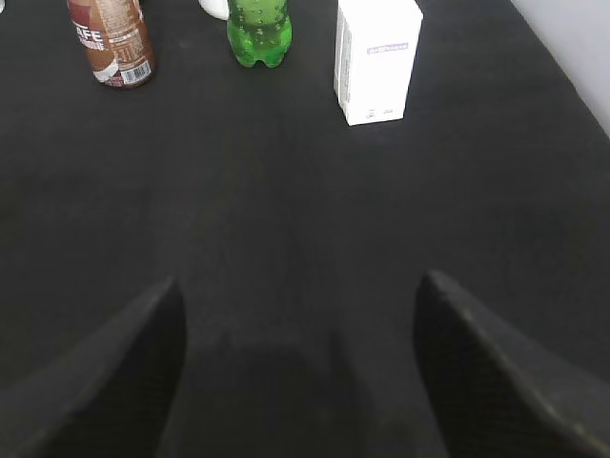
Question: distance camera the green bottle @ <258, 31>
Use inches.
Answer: 16.1

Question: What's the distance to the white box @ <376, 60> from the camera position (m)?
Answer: 0.338

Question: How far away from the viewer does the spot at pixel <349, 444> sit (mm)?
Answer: 242

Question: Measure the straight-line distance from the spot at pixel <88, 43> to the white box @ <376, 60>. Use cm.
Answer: 22.6

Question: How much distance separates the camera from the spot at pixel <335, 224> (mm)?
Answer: 324

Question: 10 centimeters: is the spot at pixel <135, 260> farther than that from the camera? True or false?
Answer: True.

